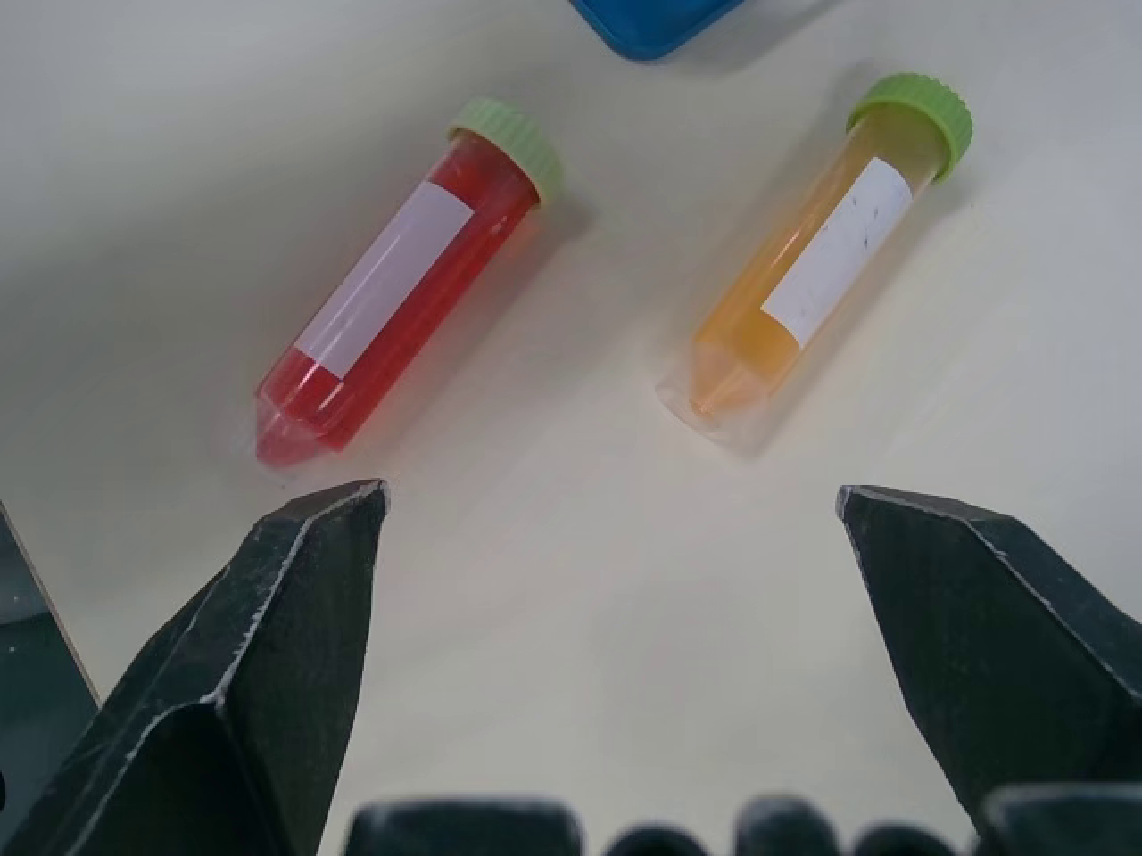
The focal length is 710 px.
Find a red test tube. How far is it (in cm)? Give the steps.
Position in the image: (496, 170)
Opposite edges: (276, 468), (531, 122)
Apparent size = √((531 − 276)² + (468 − 122)²) = 430 px
Real size ≈ 11.4 cm
Depth = focal length × real size ÷ apparent size = 710 × 11.4 ÷ 430 = 18.8 cm
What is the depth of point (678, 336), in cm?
21.3
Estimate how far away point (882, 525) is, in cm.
9.2
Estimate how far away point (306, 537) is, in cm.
7.3
